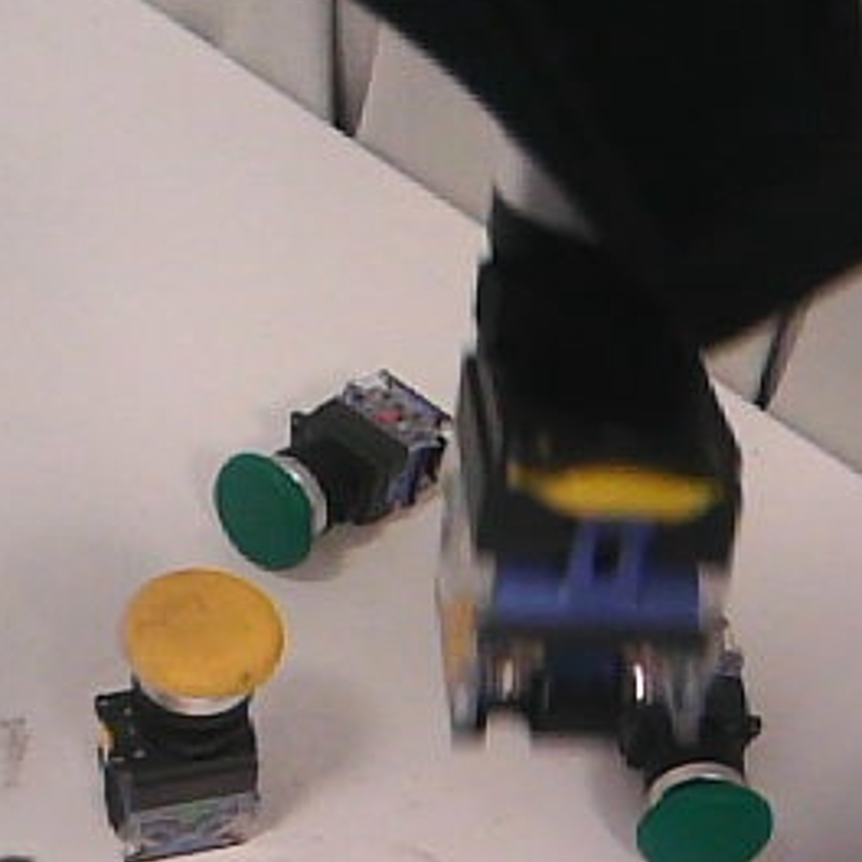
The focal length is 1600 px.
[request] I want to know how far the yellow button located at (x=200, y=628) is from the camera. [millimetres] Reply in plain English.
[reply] From where the picture was taken, the yellow button located at (x=200, y=628) is about 379mm away.
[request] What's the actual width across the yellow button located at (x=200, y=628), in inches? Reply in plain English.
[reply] The estimated width of the yellow button located at (x=200, y=628) is 1.4in.
